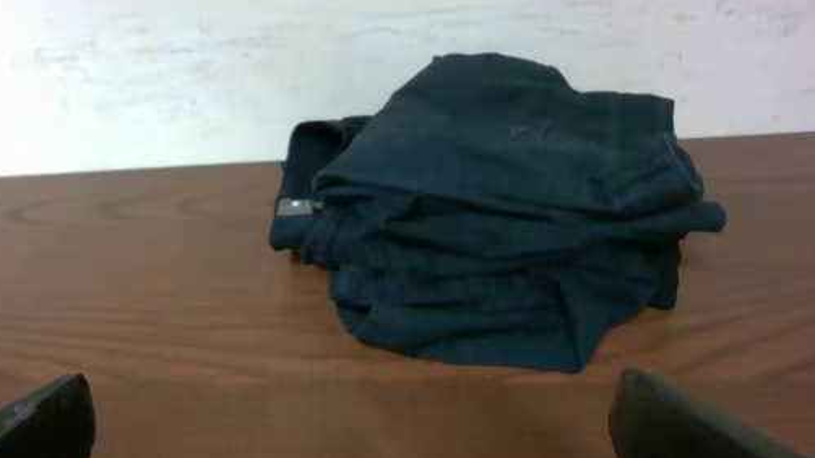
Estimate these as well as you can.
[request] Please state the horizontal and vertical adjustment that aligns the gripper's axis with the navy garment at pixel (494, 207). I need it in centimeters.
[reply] 9.3 cm to the right and 6.0 cm down
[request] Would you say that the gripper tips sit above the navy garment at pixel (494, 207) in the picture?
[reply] no
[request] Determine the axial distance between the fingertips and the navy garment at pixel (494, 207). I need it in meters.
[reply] 0.243 m
